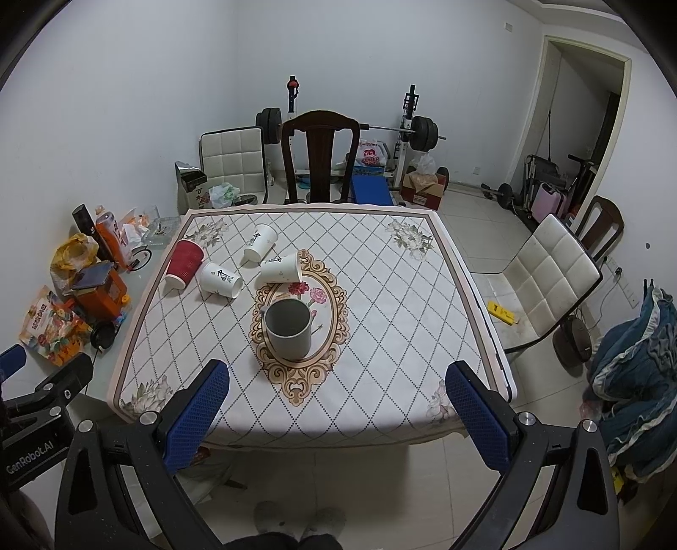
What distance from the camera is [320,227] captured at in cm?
76.8

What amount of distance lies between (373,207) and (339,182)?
1641 mm

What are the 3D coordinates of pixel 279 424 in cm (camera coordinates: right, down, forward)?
(-10.1, 24.3, 40.3)

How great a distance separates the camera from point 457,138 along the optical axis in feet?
7.09

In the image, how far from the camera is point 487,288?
1052mm

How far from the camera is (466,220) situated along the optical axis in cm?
219.6

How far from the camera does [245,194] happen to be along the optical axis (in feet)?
4.76

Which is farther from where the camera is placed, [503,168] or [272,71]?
[503,168]

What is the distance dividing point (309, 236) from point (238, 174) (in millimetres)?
994

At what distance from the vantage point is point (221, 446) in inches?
17.01

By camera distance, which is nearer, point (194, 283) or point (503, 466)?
point (503, 466)

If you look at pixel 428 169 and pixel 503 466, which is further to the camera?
pixel 428 169

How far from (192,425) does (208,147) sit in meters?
1.64

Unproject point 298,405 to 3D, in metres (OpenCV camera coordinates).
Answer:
(-0.069, 0.214, 0.431)

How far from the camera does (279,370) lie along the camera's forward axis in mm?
474

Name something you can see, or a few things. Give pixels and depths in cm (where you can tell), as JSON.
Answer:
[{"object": "red paper cup", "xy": [183, 264], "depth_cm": 57.1}, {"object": "table", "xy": [402, 296], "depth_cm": 61.1}, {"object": "grey mug", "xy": [289, 329]}, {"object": "white chair", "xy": [550, 275], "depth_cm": 82.4}]

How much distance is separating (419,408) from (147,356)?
584 mm

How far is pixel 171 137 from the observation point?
0.93m
